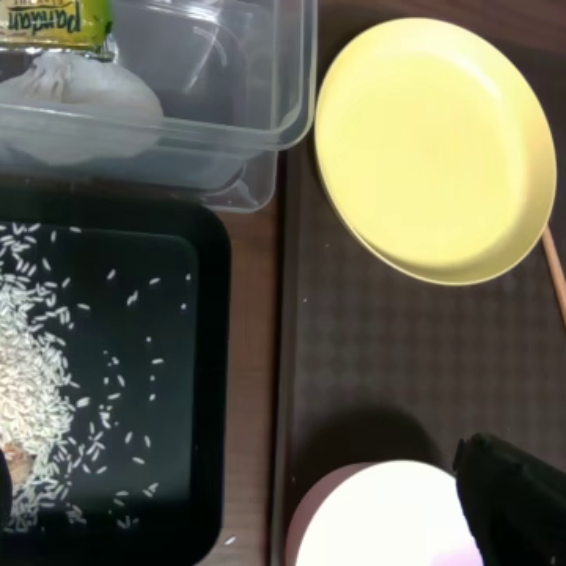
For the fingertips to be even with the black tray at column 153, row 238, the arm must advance 22 centimetres.
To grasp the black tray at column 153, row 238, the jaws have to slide left.
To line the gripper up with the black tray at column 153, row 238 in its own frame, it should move 4 centimetres left and 4 centimetres down.
